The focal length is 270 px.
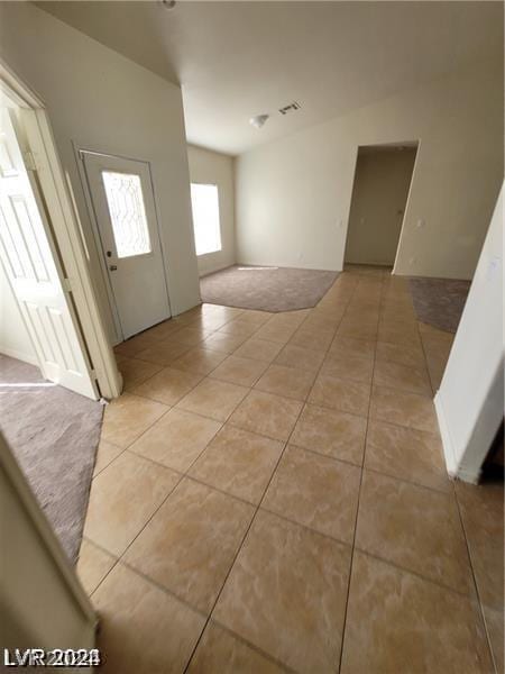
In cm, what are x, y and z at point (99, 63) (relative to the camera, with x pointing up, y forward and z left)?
(247, 248, 139)

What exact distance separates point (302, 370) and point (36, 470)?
6.99ft

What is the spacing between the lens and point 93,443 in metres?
1.87

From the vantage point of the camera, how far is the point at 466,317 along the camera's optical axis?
1.82m

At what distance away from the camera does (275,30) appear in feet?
8.93

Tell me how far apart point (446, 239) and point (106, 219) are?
20.3ft

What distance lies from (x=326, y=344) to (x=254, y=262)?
5.13 m

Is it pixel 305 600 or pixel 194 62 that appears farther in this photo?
pixel 194 62

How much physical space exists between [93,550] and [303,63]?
5.00 m

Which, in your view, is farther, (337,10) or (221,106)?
(221,106)

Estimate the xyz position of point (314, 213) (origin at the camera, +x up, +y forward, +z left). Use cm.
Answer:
(290, 646, -147)

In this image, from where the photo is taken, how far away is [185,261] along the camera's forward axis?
4.05 m

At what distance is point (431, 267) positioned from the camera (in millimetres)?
5906

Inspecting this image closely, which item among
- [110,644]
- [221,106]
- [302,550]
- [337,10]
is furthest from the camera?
[221,106]

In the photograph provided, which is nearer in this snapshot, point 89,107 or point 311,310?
point 89,107

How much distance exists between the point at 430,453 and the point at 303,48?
4.24 metres

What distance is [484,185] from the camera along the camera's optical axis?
16.7 ft

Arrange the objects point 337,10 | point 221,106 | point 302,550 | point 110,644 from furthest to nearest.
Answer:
point 221,106, point 337,10, point 302,550, point 110,644

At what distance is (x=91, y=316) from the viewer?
6.68 feet

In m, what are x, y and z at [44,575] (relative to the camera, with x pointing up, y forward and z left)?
(-0.69, 0.79, 0.60)

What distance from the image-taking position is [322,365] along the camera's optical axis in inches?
108

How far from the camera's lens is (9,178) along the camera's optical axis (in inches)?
68.2

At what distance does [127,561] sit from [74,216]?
1982 millimetres
